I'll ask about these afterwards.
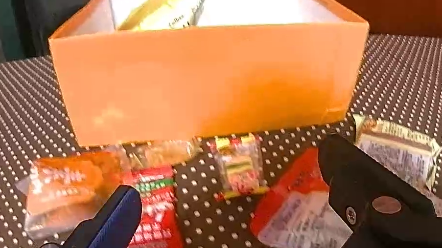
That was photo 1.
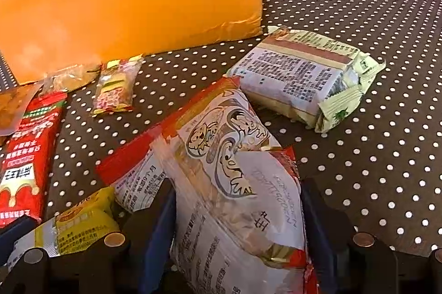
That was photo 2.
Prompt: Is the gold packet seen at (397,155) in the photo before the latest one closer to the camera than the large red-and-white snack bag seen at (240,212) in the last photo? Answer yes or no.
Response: No

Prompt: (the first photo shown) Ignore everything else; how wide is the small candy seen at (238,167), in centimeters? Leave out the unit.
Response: 3.3

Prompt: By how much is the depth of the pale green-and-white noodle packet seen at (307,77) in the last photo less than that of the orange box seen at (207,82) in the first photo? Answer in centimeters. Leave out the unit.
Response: 7.0

